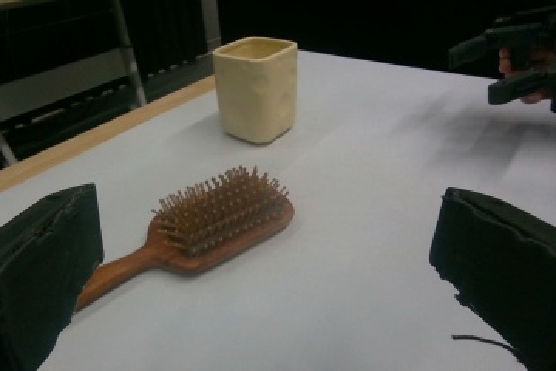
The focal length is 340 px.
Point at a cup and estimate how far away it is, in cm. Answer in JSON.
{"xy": [257, 88], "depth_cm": 38.4}
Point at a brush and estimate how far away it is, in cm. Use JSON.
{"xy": [216, 221], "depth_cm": 29.1}
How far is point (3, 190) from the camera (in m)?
0.403
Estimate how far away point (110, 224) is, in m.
0.338
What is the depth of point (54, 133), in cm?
191.5
